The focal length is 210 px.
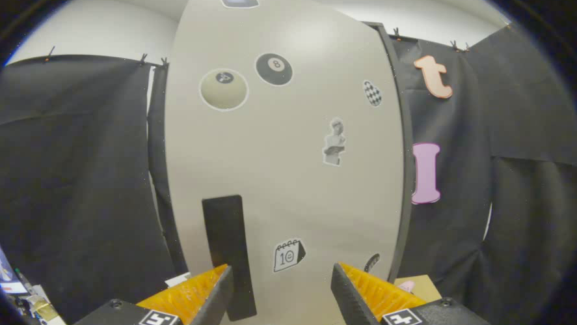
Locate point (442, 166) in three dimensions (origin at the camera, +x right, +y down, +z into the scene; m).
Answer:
(0.760, -0.011, 0.854)

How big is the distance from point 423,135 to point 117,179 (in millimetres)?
1460

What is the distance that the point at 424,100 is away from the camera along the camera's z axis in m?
0.85

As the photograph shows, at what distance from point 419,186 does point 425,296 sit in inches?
23.40

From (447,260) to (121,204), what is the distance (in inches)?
69.87

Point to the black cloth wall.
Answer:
[68, 176]

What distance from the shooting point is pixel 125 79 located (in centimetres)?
81.7

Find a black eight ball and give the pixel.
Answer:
(274, 69)

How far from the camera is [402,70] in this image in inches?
34.36

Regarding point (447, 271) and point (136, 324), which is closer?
point (136, 324)

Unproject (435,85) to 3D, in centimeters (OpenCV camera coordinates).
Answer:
(74.3, -48.1, 82.5)

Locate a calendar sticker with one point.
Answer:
(289, 254)

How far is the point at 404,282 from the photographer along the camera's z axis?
0.69m

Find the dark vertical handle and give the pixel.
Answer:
(230,254)

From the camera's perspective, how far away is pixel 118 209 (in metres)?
0.73

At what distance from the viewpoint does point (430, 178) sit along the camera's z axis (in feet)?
2.86

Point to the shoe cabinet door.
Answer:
(302, 163)

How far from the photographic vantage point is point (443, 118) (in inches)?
32.84

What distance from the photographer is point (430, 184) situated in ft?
2.87

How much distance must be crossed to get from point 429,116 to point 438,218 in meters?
0.58

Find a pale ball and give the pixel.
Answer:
(224, 88)

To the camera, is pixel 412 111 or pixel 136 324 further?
pixel 412 111
